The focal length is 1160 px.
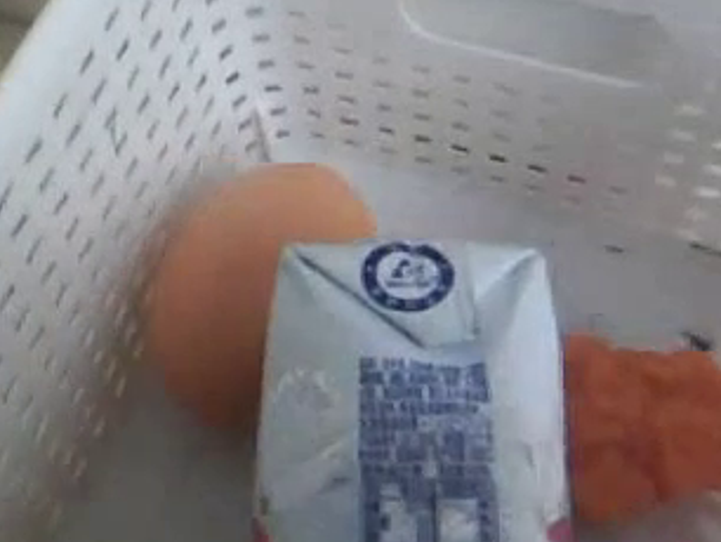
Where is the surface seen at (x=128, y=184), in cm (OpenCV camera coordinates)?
(-4.4, -1.6, 22.1)

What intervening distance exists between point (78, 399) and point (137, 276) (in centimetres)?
2.7

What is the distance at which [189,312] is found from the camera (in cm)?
22.1

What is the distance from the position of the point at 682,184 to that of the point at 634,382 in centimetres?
4.6

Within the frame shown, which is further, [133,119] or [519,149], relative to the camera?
[519,149]

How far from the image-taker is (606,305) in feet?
0.818

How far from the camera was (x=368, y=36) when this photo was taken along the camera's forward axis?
0.771 feet

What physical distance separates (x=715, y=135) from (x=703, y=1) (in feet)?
0.112

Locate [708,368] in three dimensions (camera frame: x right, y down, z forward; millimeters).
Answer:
(68, 19, 228)

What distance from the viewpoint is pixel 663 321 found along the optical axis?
0.809 feet

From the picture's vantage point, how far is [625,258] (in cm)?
25.4

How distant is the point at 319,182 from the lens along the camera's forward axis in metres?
0.227

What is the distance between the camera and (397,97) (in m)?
0.248

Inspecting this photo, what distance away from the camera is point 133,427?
9.49 inches

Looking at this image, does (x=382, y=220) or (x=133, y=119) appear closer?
(x=133, y=119)

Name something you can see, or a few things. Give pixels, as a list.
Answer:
- blue-white carton [413,536]
